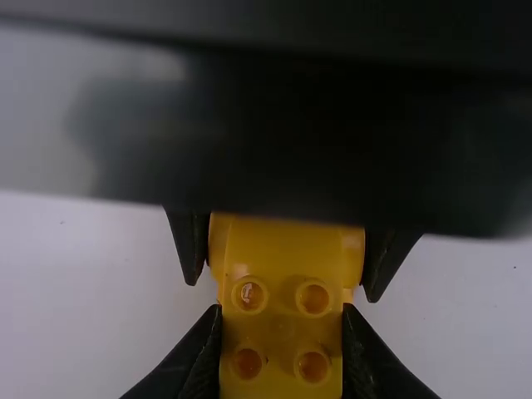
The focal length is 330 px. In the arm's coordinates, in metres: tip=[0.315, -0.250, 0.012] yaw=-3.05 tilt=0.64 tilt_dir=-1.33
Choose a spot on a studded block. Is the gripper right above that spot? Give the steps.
Studded block: at (283, 337)
Going straight down, the gripper lands at: (274, 320)
Gap right in the image ≈ 0.004 m
Gap up in the image ≈ -0.001 m
Image right, in the arm's axes = (cos(yaw), sin(yaw)) = (cos(-3.05), sin(-3.05)) = (-0.996, -0.091)
Image up, in the arm's axes = (-sin(yaw), cos(yaw)) = (0.091, -0.996)
Move = gap right × image right + gap up × image up = 0.004 × (-0.996, -0.091) + (-0.001) × (0.091, -0.996) = (-0.004, 0.001) m
Target = tip + move = (0.315, -0.250) + (-0.004, 0.001) = (0.311, -0.249) m
Length of the move = √((-0.004)² + 0.001²) = 0.004 m
Lined up (within 0.02 m)? 0.004 < 0.02, so yes
